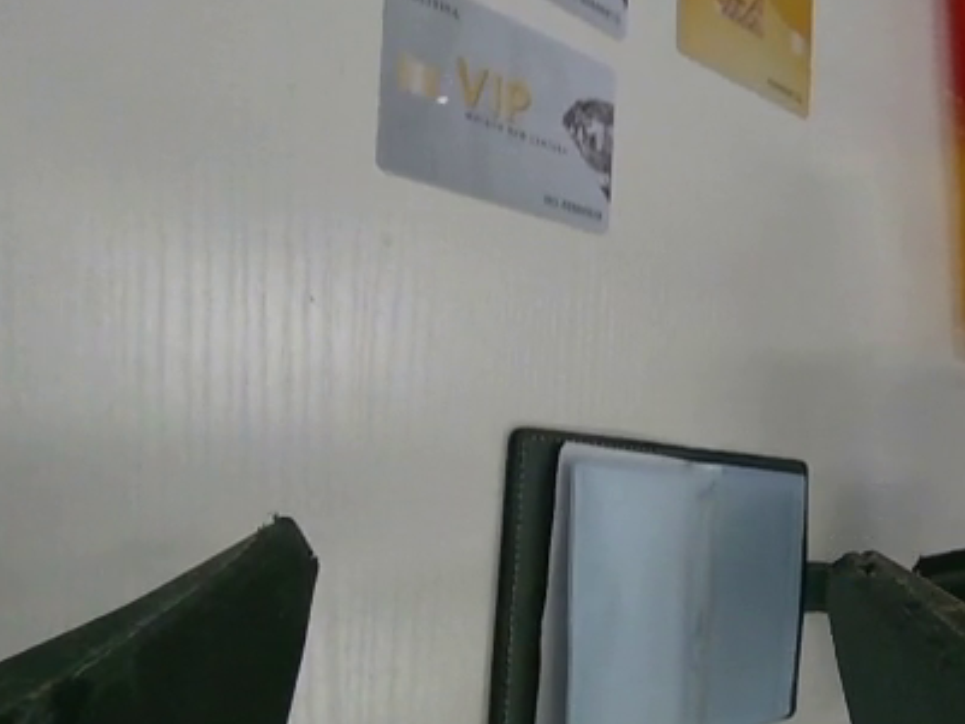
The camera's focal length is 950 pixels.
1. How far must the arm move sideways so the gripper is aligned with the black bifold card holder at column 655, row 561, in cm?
2.1 cm to the right, roughly.
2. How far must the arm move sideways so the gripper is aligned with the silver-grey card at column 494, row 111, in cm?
2.6 cm to the left, roughly.
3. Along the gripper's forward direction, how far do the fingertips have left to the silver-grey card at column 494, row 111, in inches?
It's 6.4 in.
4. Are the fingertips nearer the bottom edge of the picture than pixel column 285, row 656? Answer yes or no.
No.
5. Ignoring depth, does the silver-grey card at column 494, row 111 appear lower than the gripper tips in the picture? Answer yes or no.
No.
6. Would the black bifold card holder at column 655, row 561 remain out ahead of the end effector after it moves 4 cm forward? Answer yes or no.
Yes
